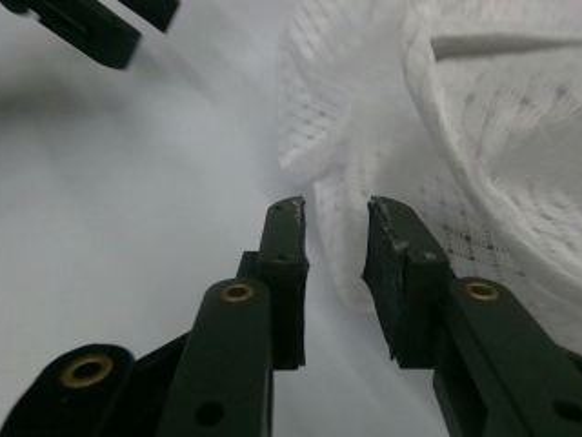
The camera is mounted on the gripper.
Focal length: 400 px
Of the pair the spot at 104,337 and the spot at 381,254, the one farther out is the spot at 104,337.
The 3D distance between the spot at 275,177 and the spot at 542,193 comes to 5.1 in.
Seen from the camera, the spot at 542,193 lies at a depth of 6.7 in.
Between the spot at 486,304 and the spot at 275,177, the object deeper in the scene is the spot at 275,177.
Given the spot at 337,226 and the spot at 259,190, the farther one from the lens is the spot at 259,190.
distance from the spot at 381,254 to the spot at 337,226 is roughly 3.0 in
